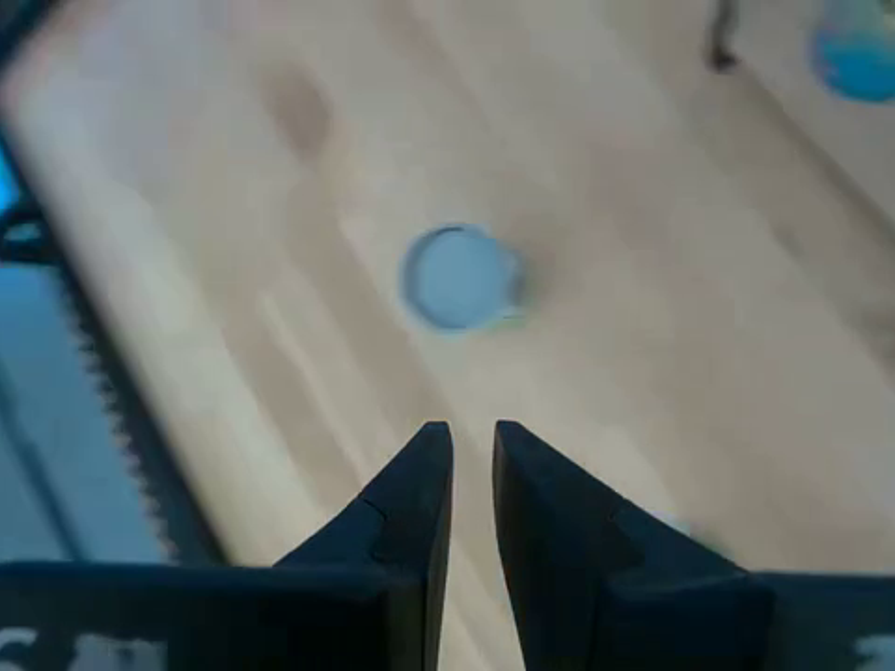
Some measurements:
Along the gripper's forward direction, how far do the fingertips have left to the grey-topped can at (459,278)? Around 0.26 meters forward.
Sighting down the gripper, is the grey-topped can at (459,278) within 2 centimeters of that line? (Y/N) N
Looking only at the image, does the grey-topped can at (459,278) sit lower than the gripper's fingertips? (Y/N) N.
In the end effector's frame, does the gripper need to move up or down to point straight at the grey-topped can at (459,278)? Shift down.
